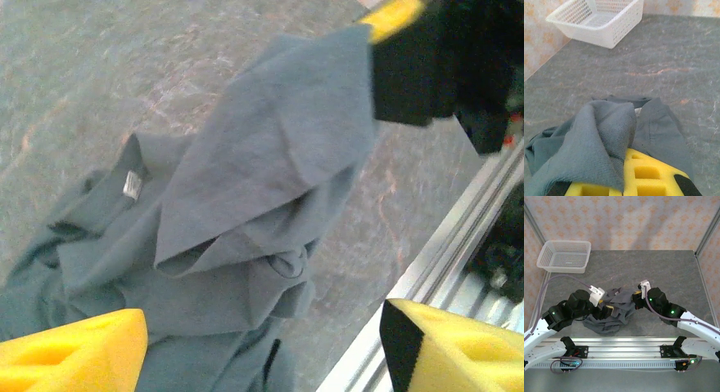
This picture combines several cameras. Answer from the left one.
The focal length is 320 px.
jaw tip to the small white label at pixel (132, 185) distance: 23.9 cm
